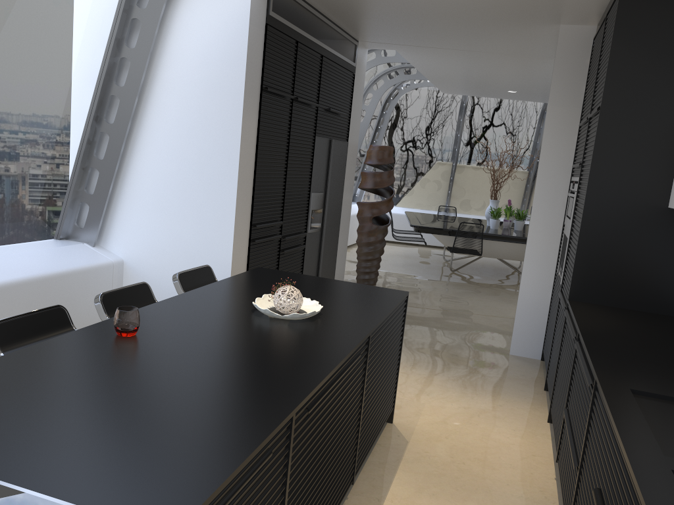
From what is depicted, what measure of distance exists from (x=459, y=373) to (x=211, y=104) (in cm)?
285

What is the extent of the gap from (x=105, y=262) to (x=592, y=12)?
166 inches

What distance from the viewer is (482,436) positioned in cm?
363

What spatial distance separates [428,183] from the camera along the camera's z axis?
473 inches

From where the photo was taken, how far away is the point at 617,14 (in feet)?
11.5

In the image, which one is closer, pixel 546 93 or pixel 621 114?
pixel 621 114

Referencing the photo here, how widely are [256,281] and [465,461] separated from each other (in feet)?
5.17

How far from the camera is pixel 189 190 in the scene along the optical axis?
4460 mm

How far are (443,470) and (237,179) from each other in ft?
8.05

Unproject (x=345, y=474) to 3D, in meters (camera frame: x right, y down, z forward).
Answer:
(0.04, 0.99, 2.60)

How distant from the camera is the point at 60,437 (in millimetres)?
1465

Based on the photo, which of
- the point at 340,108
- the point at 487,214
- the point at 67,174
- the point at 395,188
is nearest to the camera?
the point at 67,174

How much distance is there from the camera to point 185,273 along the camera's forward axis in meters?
3.51

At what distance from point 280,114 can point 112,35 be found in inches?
54.7

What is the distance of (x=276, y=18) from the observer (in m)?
4.48

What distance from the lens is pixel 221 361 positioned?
2.09 m

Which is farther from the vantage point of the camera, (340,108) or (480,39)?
(340,108)

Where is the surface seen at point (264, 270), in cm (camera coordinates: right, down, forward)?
(-47, 12, 375)

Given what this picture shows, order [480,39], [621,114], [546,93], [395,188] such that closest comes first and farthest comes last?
[621,114] → [480,39] → [546,93] → [395,188]

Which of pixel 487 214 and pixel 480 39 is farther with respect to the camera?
pixel 487 214

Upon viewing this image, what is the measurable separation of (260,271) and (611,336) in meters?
2.04

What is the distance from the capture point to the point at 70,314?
14.0 ft

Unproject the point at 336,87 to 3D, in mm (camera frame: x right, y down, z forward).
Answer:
(-3, -1699, 5991)
